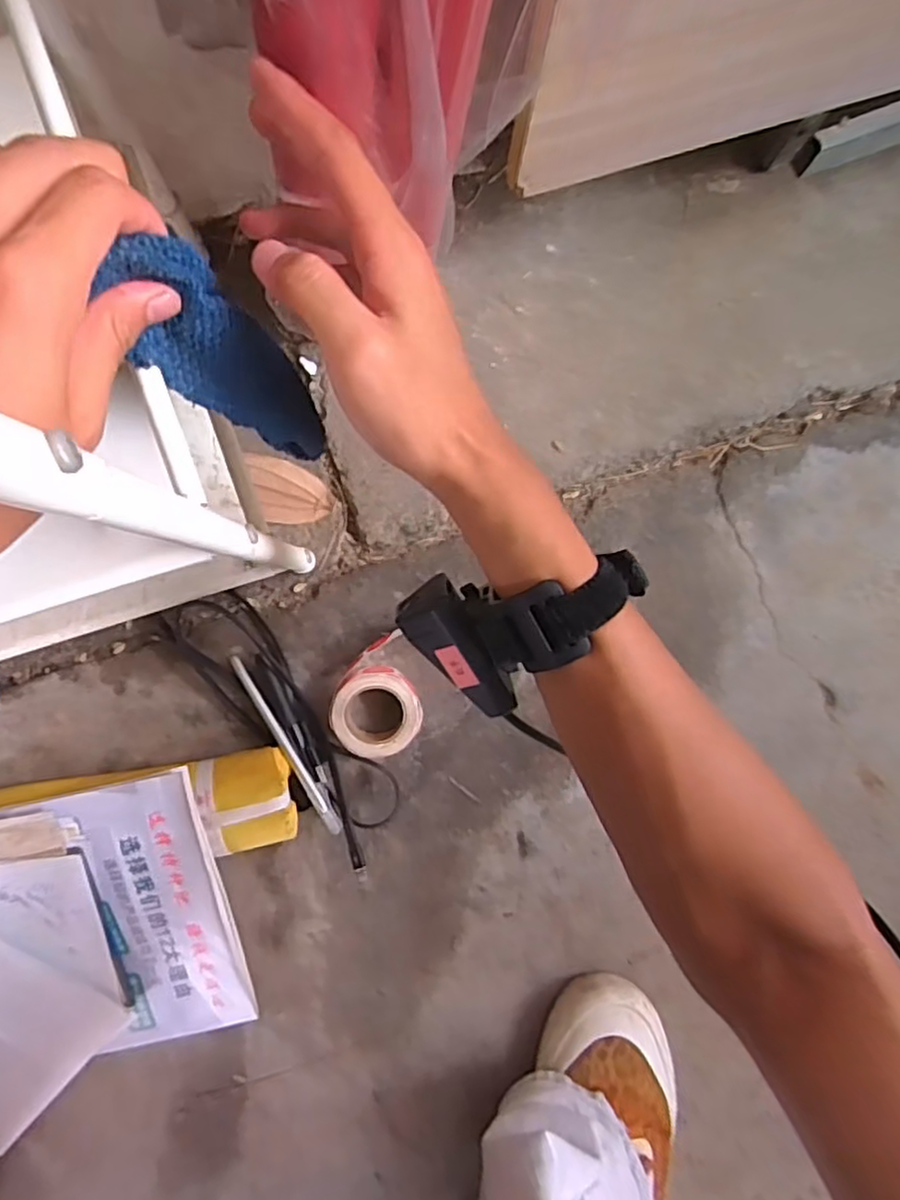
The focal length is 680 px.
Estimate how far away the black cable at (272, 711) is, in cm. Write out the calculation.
Endpoints: (188, 601), (380, 828)
Real span ~ 21.7 cm
Span in the image = sqrt((380 - 188)**2 + (828 - 601)**2) = 297 px
Depth = focal length * real span / span in the image = 680 * 21.7 / 297 = 49.7 cm
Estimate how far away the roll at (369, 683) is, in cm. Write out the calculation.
Endpoints: (382, 635), (382, 760)
Real span ~ 9.2 cm
Span in the image = 760 - 635 = 125 px
Depth = focal length * real span / span in the image = 680 * 9.2 / 125 = 50.0 cm
